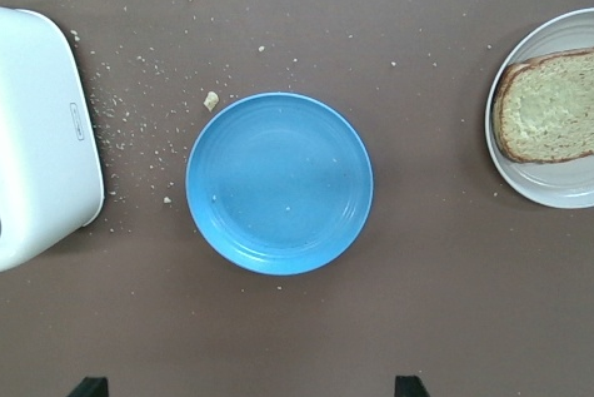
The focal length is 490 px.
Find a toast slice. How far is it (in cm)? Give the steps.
Position in the image: (564, 104)
Edge pixels: (564, 51), (577, 158)
Apparent size = sqrt((577 - 564)^2 + (158 - 51)^2) = 108 px
Physical size ≈ 10.9 cm
Distance from the camera = focal length * physical size / apparent size = 490 * 10.9 / 108 = 49.5 cm
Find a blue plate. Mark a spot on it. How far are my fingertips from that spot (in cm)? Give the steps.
Where the fingertips would meet: at (253, 386), depth ≈ 16.4 cm
Blue plate: at (278, 173), depth ≈ 52.8 cm
Ahead = object depth - fingertip depth = 52.8 - 16.4 = 36.4 cm
Right of the fingertips ≈ 0.4 cm
Down from the fingertips ≈ -9.5 cm
Total distance = sqrt(ahead^2 + right^2 + down^2) = sqrt(36.4^2 + 0.4^2 + (-9.5)^2) = 37.6 cm
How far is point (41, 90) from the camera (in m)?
0.428
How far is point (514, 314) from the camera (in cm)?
56.6
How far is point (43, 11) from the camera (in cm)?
49.6
